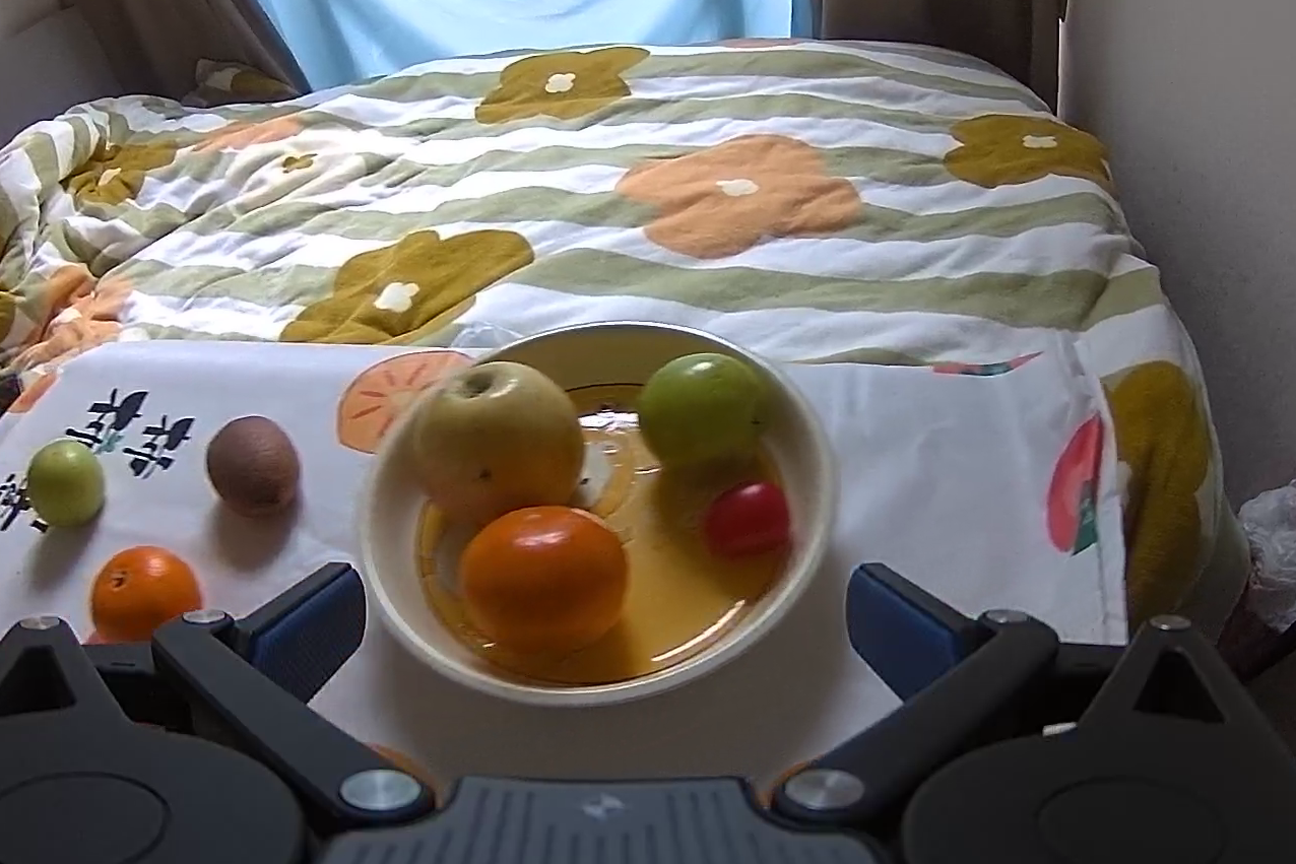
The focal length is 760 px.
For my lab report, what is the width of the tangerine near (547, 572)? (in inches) About 2.4 inches, judging by the image.
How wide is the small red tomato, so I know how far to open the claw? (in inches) 1.3 inches
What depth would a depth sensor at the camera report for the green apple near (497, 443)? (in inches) Looks like 11.6 inches.
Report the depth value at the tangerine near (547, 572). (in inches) It's about 10.0 inches away.
